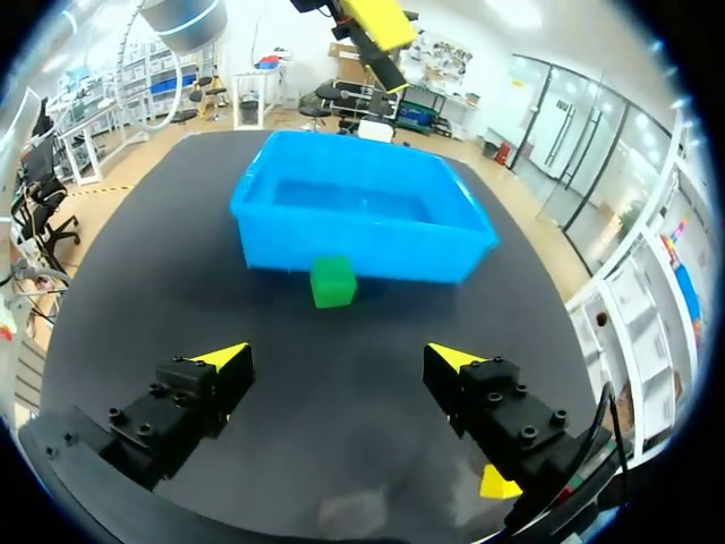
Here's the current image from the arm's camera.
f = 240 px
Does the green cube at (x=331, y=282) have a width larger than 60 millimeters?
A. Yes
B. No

B. No

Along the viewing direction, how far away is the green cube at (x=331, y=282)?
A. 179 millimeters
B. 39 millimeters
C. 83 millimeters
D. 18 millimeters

A. 179 millimeters

